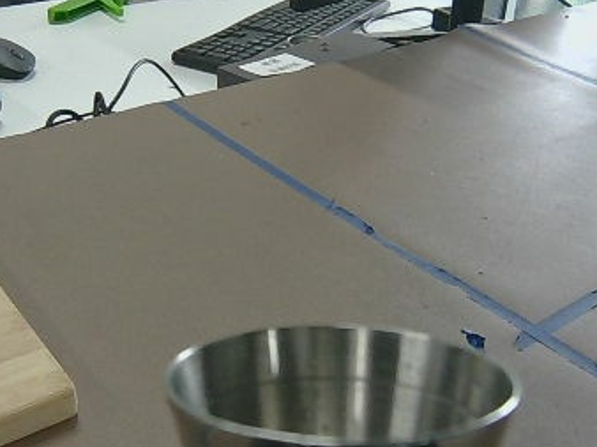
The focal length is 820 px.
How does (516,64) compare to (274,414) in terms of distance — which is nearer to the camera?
(274,414)

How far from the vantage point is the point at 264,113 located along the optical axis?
0.72m

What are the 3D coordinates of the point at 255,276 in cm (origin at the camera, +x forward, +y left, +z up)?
(49.9, 2.6, -3.2)

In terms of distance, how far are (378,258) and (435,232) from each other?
56 millimetres

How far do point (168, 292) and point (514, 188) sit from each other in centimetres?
28.8

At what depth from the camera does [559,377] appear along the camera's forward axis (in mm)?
437

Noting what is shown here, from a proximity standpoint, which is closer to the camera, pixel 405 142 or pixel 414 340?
pixel 414 340

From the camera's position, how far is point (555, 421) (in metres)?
0.41

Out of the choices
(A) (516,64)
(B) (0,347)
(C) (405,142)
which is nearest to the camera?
(B) (0,347)

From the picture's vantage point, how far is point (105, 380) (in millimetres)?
408

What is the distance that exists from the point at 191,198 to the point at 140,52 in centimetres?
61.9

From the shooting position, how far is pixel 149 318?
1.491 feet

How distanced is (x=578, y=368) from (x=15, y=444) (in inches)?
11.36

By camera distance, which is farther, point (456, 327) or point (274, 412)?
point (456, 327)

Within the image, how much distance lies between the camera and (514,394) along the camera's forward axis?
14.1 cm

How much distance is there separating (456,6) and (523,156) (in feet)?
1.46

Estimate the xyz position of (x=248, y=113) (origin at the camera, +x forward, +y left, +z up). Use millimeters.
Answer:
(714, 44, 96)

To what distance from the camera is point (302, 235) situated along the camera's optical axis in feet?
1.78

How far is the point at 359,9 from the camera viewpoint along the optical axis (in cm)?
133.1

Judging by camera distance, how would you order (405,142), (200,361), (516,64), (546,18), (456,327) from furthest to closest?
(546,18) → (516,64) → (405,142) → (456,327) → (200,361)

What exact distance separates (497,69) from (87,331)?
0.57 meters

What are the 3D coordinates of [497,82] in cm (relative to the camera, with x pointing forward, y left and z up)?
(82.8, -19.7, 14.1)

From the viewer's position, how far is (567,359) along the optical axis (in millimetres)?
453
